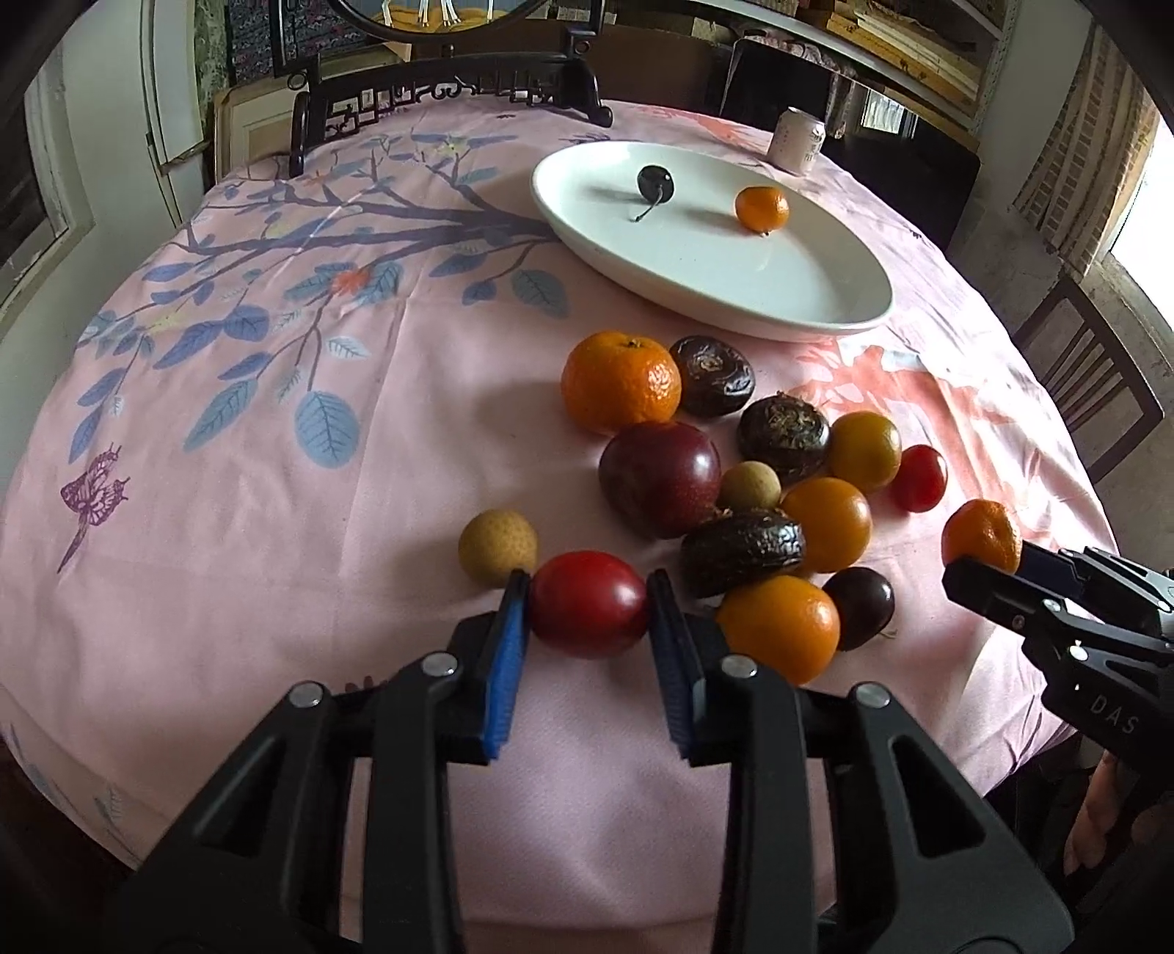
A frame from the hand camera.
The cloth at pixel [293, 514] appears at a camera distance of 14 cm.
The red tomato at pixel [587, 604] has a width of 3 cm.
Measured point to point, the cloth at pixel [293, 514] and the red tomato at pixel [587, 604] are 11 cm apart.
